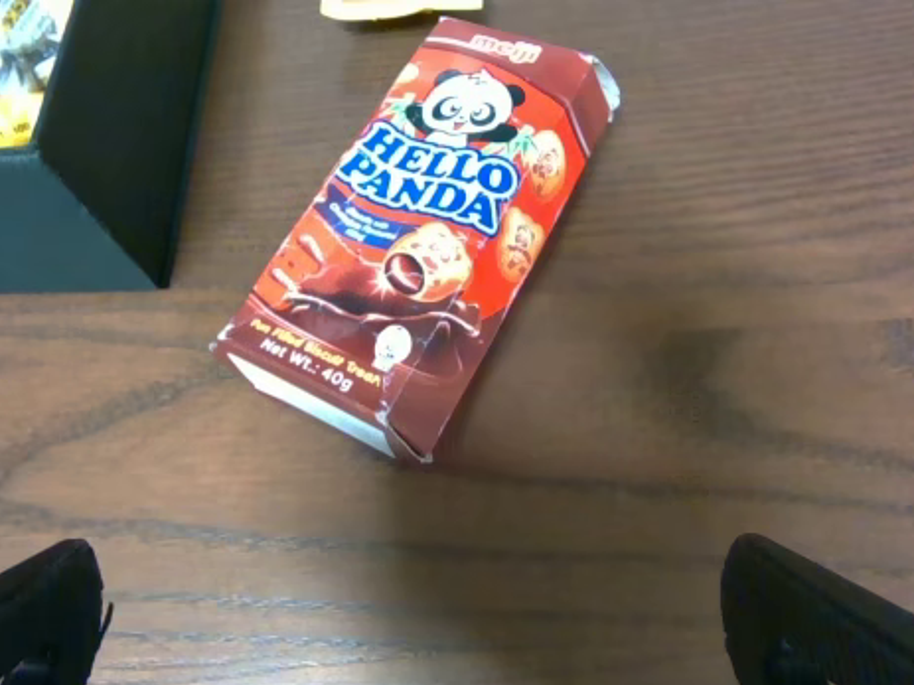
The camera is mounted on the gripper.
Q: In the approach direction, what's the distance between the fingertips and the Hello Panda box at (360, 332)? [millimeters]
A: About 92 millimetres, forward only.
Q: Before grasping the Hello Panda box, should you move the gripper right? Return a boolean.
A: False
